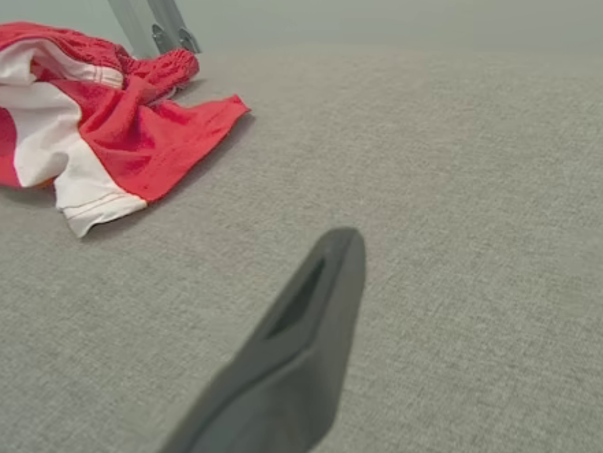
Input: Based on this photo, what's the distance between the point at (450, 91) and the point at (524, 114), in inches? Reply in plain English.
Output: My estimate is 2.5 inches.
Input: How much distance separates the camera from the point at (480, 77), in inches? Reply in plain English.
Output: 15.8 inches or so.
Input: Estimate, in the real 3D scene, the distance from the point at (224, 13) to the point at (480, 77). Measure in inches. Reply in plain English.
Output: roughly 30.1 inches
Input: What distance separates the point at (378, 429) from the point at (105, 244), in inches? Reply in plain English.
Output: 7.9 inches
